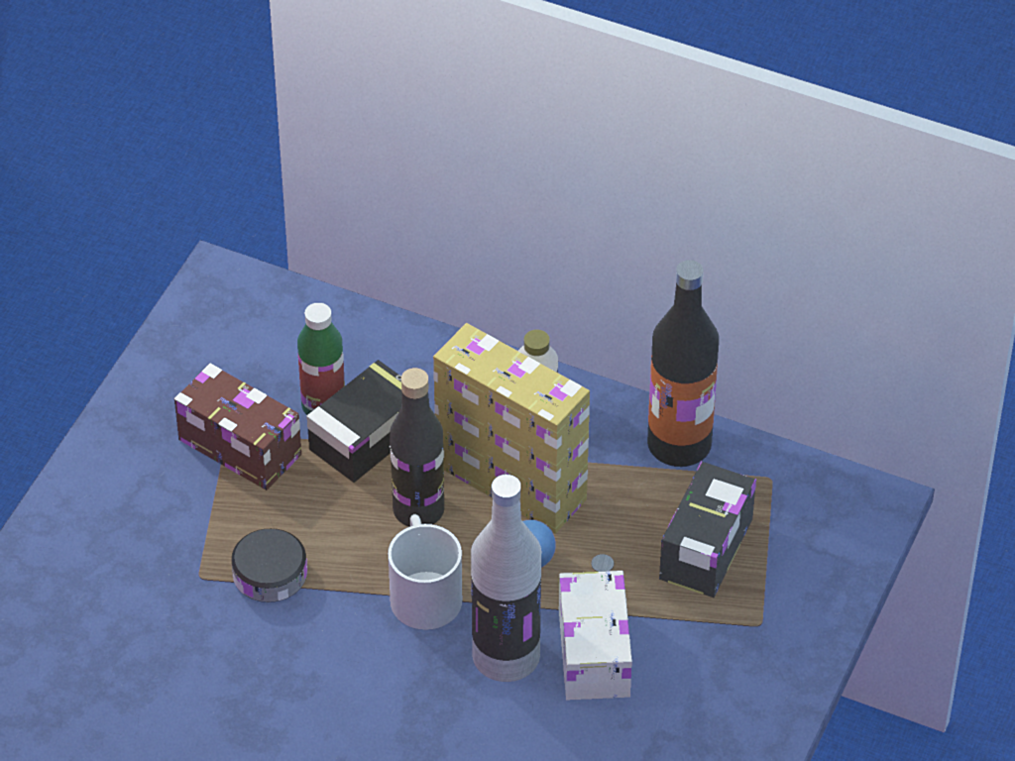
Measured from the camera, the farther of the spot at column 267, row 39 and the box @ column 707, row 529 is the spot at column 267, row 39.
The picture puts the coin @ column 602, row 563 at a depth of 13 feet.
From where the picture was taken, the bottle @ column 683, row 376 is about 13 feet away.
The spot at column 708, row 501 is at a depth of 13 feet.
